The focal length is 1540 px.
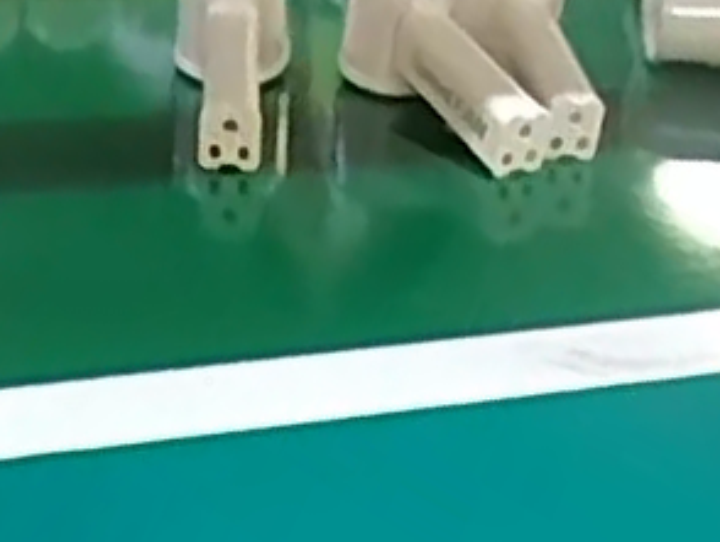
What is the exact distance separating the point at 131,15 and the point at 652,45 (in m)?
0.347

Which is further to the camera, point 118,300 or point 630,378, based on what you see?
point 118,300

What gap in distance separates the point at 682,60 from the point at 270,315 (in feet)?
0.918

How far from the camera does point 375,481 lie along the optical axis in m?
0.486

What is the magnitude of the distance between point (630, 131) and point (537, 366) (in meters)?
0.373

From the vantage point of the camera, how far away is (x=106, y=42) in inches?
40.74

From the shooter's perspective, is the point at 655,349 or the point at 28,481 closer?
the point at 28,481

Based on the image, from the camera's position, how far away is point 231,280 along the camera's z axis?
0.752m

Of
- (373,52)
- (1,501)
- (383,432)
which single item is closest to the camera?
(1,501)

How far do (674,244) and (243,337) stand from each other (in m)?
0.223

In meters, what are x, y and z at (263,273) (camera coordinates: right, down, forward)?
(-0.049, 0.001, 0.787)

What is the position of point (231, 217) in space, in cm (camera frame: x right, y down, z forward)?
(-5.9, -2.5, 71.7)

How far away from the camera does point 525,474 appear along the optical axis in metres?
0.488

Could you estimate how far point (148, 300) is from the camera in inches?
28.40

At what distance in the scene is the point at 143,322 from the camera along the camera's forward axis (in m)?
0.725

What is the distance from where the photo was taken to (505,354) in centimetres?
55.5

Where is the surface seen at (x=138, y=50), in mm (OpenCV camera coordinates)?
(-147, -146, 1034)

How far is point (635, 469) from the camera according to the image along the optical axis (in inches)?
19.54

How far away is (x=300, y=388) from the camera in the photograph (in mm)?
536

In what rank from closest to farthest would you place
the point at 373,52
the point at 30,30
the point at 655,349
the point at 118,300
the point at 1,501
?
1. the point at 1,501
2. the point at 655,349
3. the point at 118,300
4. the point at 373,52
5. the point at 30,30

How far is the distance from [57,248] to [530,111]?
0.723 ft

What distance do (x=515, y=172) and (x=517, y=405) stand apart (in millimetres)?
223

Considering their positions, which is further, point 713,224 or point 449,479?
point 713,224
